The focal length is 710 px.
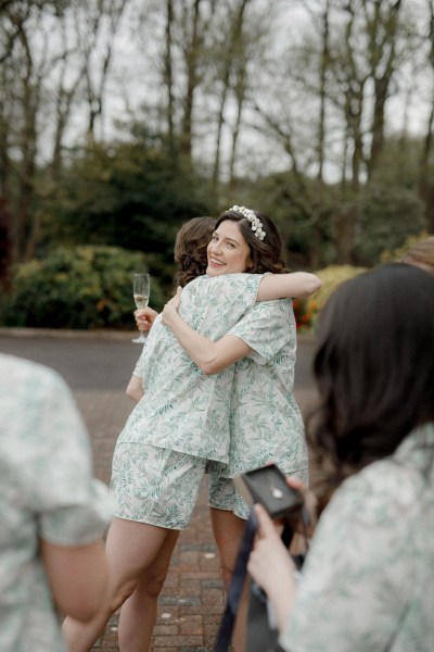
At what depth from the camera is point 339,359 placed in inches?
53.9

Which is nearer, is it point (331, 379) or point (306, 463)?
point (331, 379)

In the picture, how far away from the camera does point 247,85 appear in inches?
669

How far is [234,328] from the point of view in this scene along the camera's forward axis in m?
2.52

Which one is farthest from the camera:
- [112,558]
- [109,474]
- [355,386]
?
[109,474]

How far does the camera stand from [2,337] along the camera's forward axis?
14.5m

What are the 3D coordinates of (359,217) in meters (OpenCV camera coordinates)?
(3.97, -3.01, 19.83)

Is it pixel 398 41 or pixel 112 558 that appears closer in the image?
pixel 112 558

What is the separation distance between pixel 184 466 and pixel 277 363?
509mm

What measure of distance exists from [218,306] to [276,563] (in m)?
1.25

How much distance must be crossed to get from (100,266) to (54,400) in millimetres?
14769

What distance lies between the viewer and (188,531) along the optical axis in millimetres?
4902

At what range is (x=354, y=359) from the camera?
1336 mm

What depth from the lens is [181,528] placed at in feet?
8.20

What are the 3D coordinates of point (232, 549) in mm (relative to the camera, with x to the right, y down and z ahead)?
(60, 850, 2717)

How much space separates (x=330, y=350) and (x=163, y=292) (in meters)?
15.4

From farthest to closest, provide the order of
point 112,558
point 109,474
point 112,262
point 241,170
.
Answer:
point 241,170
point 112,262
point 109,474
point 112,558

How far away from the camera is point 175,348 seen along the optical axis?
260cm

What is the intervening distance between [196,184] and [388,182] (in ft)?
17.3

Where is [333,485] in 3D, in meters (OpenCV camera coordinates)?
(0.23, 0.31, 1.40)

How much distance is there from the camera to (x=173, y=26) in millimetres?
20344

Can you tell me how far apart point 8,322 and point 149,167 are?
527cm
